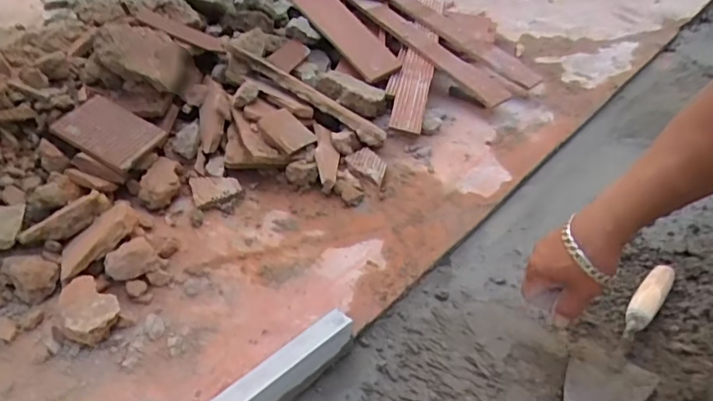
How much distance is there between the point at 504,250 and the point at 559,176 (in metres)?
0.238

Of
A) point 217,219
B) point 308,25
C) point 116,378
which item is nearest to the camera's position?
point 116,378

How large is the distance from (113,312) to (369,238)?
342mm

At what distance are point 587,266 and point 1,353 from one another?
25.44 inches

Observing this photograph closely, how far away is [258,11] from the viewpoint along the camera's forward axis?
106.9 cm

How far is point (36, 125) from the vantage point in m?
0.832

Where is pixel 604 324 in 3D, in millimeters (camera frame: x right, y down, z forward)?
(307, 154, 647)

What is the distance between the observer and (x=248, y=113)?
0.873m

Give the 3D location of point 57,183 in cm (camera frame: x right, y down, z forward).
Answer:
(-42.5, -2.5, 74.1)

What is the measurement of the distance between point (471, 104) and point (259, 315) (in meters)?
0.711

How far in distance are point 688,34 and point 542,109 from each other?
0.899 m

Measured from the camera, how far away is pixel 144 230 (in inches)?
29.82

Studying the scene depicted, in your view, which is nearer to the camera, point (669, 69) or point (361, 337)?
point (361, 337)

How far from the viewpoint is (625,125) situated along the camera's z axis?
1097 mm

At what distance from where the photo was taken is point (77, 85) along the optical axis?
92.3cm

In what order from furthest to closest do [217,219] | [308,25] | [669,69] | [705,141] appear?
[669,69] > [308,25] > [217,219] > [705,141]

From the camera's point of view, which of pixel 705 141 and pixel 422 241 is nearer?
pixel 705 141

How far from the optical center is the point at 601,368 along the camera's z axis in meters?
0.579

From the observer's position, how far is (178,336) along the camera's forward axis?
0.610m

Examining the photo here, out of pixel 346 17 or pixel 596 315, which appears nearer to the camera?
pixel 596 315

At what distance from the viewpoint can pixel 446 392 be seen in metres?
0.569

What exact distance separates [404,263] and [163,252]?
327 millimetres

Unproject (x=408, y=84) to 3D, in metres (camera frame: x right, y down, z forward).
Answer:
(0.107, -0.237, 1.063)
